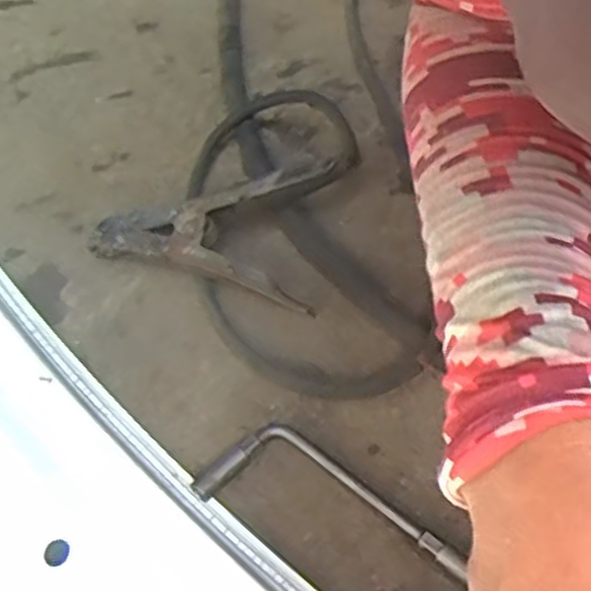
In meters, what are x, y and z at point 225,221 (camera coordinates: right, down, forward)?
(-0.049, -0.052, 0.549)

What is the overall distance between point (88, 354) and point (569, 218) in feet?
1.198

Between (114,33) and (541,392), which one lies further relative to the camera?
(114,33)

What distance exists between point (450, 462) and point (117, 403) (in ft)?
1.026

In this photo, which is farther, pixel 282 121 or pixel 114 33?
pixel 114 33

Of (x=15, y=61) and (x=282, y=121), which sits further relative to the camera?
(x=15, y=61)

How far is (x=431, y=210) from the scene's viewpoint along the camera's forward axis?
0.296 m

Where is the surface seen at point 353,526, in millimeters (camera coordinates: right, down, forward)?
(34, 135, 459)

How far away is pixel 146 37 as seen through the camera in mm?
675

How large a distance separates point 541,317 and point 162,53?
1.680ft

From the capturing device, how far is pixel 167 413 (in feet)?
1.666

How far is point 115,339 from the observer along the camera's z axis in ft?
1.774

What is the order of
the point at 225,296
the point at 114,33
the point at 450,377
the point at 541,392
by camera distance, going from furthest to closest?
the point at 114,33 → the point at 225,296 → the point at 450,377 → the point at 541,392

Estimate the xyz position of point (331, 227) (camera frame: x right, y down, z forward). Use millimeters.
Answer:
(26, -49, 564)

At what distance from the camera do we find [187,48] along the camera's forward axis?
67.3cm

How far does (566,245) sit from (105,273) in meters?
0.378

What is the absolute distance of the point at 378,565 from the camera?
44.4 centimetres

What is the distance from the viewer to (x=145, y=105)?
64.1cm

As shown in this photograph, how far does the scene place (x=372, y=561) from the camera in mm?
446

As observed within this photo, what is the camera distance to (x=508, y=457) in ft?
0.746

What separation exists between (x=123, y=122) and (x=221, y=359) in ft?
0.756

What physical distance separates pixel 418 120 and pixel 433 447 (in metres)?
0.226

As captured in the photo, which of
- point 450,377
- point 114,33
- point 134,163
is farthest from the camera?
point 114,33
